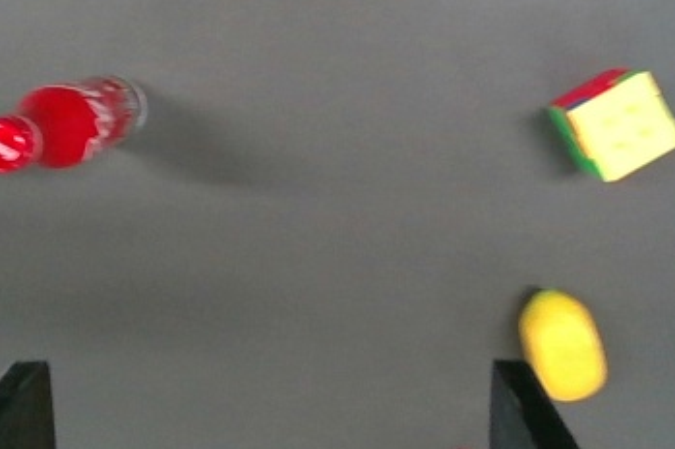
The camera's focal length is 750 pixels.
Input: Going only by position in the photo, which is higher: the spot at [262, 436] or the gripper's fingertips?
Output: the gripper's fingertips
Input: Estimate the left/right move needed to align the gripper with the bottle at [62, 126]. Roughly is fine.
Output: 13 centimeters left
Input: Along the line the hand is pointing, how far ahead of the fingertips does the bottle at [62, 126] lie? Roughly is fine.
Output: about 26 centimeters
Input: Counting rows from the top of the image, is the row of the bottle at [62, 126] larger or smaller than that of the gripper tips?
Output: smaller
